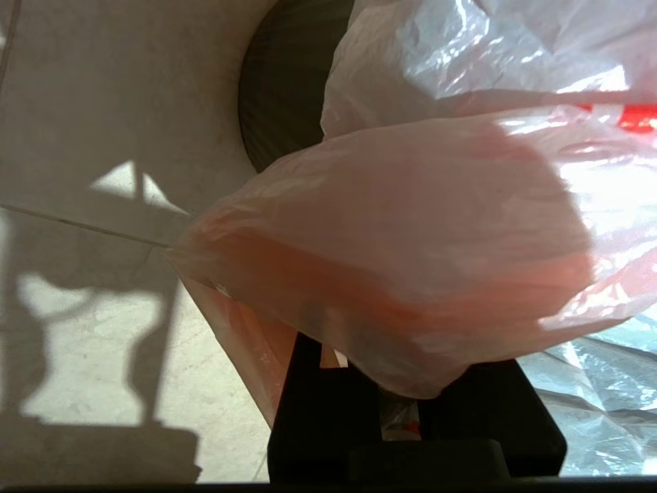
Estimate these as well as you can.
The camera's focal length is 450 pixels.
Q1. For this image, determine the depth of the spot at pixel x=71, y=457. (in inches)
A1. 16.0 inches.

Q2. How far back from the lens is the spot at pixel x=168, y=131 in inches?
A2. 12.9 inches.

Q3. how far between the spot at pixel x=61, y=100 and the spot at pixel x=202, y=38
(in inches)
A3. 4.0 inches.

Q4. Would you say the spot at pixel x=158, y=342 or the spot at pixel x=61, y=100 is farther from the camera?
A4. The spot at pixel x=158, y=342.

Q5. If you measured straight from the spot at pixel x=71, y=457 to the spot at pixel x=168, y=131 with a ruler, what would you get in inches?
A5. 12.1 inches.

